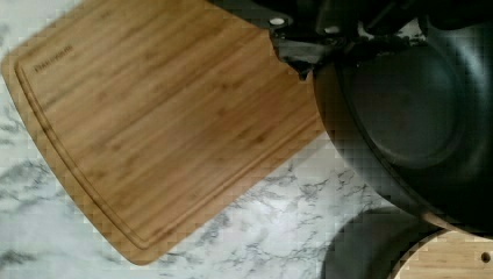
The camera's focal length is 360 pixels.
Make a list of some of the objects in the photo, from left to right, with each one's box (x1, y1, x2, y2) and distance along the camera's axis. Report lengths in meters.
- wooden cutting board: [2, 0, 323, 264]; 0.400 m
- wooden cutting board: [392, 231, 493, 279]; 0.254 m

